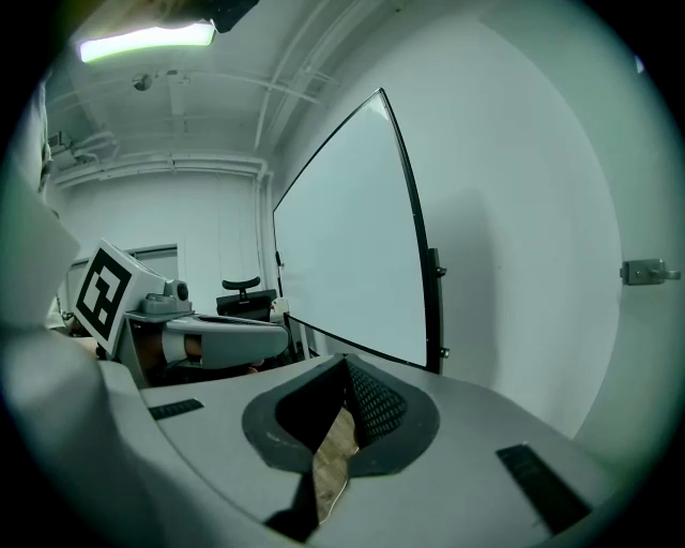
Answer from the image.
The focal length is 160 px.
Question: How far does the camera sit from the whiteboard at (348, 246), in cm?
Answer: 58.6 centimetres

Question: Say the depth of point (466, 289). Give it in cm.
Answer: 67.6 centimetres

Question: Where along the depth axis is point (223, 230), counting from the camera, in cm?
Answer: 197.7 centimetres

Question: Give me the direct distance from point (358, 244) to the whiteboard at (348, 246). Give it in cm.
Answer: 5.3 centimetres

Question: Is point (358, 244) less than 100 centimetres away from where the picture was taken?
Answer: yes

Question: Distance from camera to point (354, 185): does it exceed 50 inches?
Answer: no

